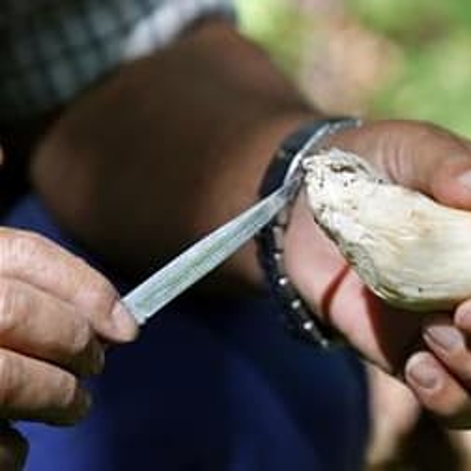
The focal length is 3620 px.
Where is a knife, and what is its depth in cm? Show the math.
Pixel: (204, 255)
Endpoints: (129, 311), (299, 182)
Size in pixels = sqrt((299 - 129)**2 + (311 - 182)**2) = 213 px
Actual size ~ 7.3 cm
Distance = focal length * actual size / size in pixels = 3620 * 7.3 / 213 = 124.1 cm
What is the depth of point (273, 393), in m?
1.502
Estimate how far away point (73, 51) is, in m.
1.544
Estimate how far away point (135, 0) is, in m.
1.568
